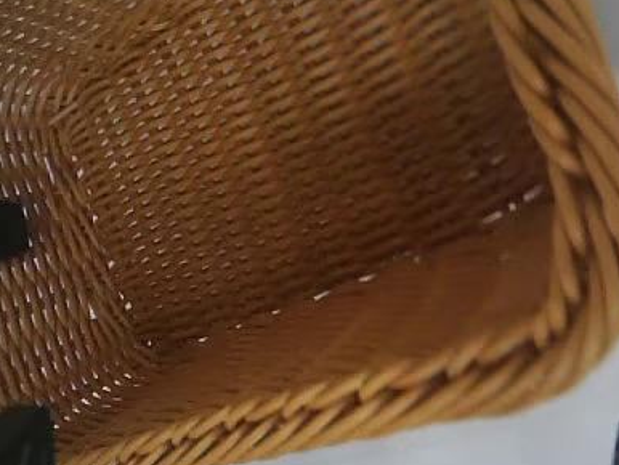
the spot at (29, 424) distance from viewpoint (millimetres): 111
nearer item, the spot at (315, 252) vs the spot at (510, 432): spot at (510, 432)
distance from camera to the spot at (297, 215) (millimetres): 328
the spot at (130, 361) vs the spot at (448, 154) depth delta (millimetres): 75
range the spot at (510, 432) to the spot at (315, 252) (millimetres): 100
